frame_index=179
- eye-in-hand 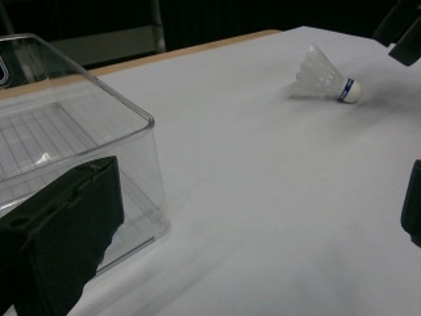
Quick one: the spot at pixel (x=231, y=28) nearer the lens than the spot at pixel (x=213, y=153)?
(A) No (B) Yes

A

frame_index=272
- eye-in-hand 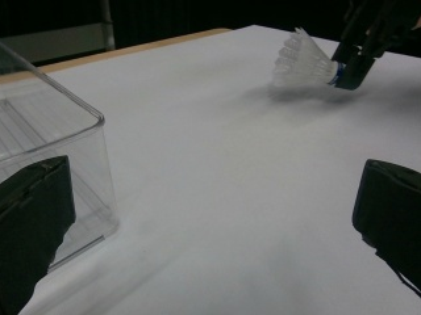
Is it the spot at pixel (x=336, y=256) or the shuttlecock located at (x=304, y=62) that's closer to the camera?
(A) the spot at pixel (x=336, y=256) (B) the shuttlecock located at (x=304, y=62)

A

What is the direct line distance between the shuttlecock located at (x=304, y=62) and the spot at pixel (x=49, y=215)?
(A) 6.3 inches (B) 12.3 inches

B

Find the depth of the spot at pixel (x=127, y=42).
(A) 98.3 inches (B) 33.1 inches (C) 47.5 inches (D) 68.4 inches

D

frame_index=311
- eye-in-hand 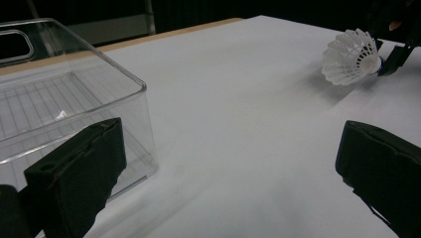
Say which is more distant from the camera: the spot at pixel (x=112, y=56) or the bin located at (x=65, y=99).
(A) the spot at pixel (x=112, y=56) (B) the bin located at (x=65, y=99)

A

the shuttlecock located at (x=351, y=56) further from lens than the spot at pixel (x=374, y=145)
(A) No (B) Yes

B

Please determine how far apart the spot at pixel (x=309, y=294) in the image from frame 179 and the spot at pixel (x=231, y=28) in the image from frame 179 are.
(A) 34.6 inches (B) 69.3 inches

B

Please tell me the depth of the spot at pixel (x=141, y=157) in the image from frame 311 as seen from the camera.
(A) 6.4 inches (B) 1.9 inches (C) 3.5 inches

A

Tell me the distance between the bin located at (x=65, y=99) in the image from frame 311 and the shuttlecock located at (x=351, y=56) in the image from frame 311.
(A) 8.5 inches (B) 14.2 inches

B

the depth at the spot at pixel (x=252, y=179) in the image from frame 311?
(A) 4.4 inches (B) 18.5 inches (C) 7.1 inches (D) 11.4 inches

C

